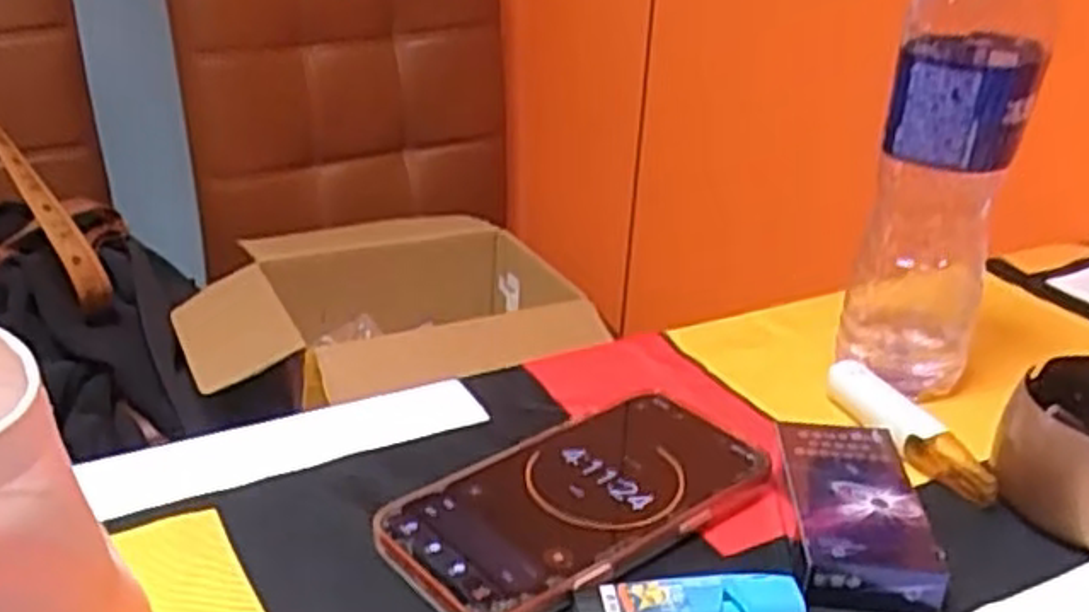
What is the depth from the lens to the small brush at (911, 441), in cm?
48.2
